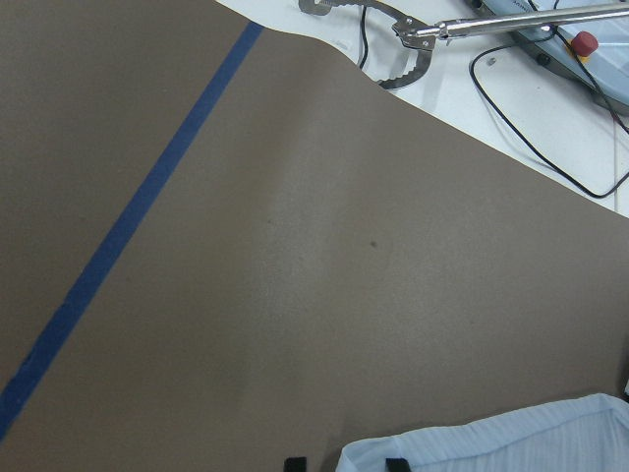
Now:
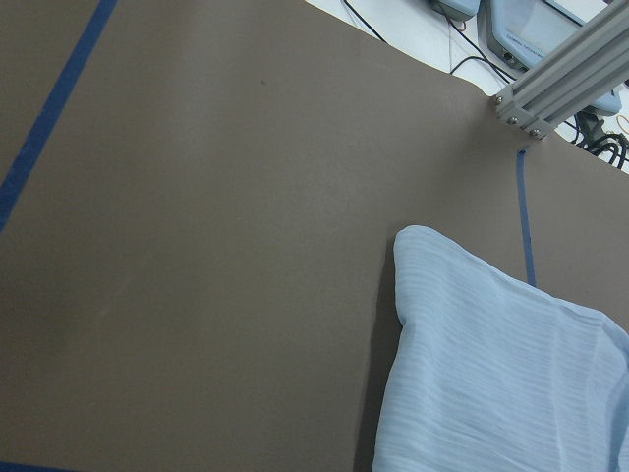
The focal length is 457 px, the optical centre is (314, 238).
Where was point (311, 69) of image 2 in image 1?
[441, 221]
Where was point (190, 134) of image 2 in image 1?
[261, 332]
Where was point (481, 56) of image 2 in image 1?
out of view
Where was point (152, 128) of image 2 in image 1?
[210, 324]
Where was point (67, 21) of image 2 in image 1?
[127, 165]
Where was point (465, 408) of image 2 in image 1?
out of view
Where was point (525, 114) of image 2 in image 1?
out of view
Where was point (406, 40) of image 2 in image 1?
[559, 144]
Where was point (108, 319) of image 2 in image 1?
out of view
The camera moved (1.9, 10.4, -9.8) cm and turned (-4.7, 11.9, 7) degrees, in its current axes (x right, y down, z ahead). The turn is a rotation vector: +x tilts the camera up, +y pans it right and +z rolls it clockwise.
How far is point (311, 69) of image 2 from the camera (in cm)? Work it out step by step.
Same point in image 1: (441, 221)
Lens distortion: small
Corrected for the turn = (441, 221) rotated by (4.7, -11.9, -7) degrees = (339, 175)
Shift in y = 175 − 69 = 106 px
Pixels from centre = 175 − 238 = -63 px
Depth = (focal length × move down − pixels from centre × move ahead) / shift = (457 × 10.4 − (-63) × (-9.8)) / 106 = (4752.8 − 617.4) / 106 = 4135.4 / 106 = 39.0 cm
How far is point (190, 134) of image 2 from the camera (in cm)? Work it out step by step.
Same point in image 1: (261, 332)
Lens distortion: small
Corrected for the turn = (261, 332) rotated by (4.7, -11.9, -7) degrees = (173, 309)
Shift in y = 309 − 134 = 175 px
Pixels from centre = 309 − 238 = 71 px
Depth = (focal length × move down − pixels from centre × move ahead) / shift = (457 × 10.4 − 71 × (-9.8)) / 175 = (4752.8 − (-695.8)) / 175 = 5448.6 / 175 = 31.1 cm
